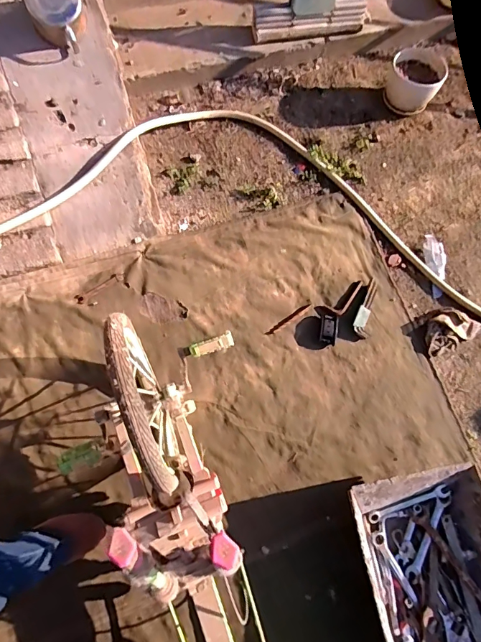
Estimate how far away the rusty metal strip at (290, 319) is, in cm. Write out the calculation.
Edge pixels: (265, 335), (311, 304)
Actual size ≈ 15.0 cm
Size in pixels = √((311 - 265)² + (335 - 304)²) = 55 px
Focal length ≈ 420 px
Distance from the camera = focal length · actual size / size in pixels = 420 · 15.0 / 55 = 114.5 cm
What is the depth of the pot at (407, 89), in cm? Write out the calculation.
Edge pixels: (414, 47), (414, 115)
Actual size ≈ 20.8 cm
Size in pixels = 115 - 47 = 68 px
Distance from the camera = focal length · actual size / size in pixels = 420 · 20.8 / 68 = 128.5 cm
